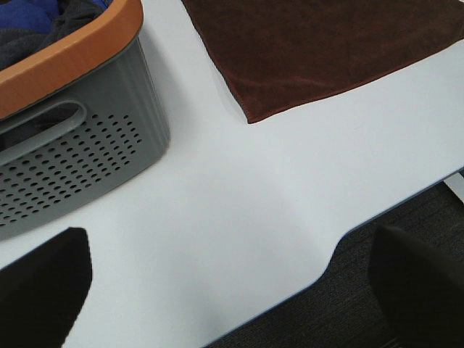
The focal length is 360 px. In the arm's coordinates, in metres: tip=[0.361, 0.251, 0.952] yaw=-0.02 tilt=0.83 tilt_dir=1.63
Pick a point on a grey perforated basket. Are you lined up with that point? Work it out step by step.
Grey perforated basket: pixel (114, 135)
Spot straight below the gripper: (244, 307)
Error right in the picture ~ -0.111 m
Error up in the picture ~ 0.133 m
Picture right, in the arm's axes = (cos(yaw), sin(yaw)) = (cos(-0.02), sin(-0.02)) = (1.000, -0.020)
Picture up, in the arm's axes = (-sin(yaw), cos(yaw)) = (0.020, 1.000)
Move = error right * picture right + error up * picture up = -0.111 * (1.000, -0.020) + 0.133 * (0.020, 1.000) = (-0.108, 0.135) m
New position = tip + move = (0.361, 0.251) + (-0.108, 0.135) = (0.253, 0.386) m
Length of the move = sqrt((-0.108)**2 + 0.135**2) = 0.173 m
Lined up (within 0.02 m)? 0.173 >= 0.02, so no
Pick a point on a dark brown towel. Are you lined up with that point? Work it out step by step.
Dark brown towel: pixel (284, 54)
Spot straight below the gripper: (244, 307)
Error right in the picture ~ 0.055 m
Error up in the picture ~ 0.303 m
Picture right, in the arm's axes = (cos(yaw), sin(yaw)) = (cos(-0.02), sin(-0.02)) = (1.000, -0.020)
Picture up, in the arm's axes = (-sin(yaw), cos(yaw)) = (0.020, 1.000)
Move = error right * picture right + error up * picture up = 0.055 * (1.000, -0.020) + 0.303 * (0.020, 1.000) = (0.061, 0.302) m
New position = tip + move = (0.361, 0.251) + (0.061, 0.302) = (0.422, 0.553) m
Length of the move = sqrt(0.061**2 + 0.302**2) = 0.308 m
Lined up (within 0.02 m)? 0.308 >= 0.02, so no
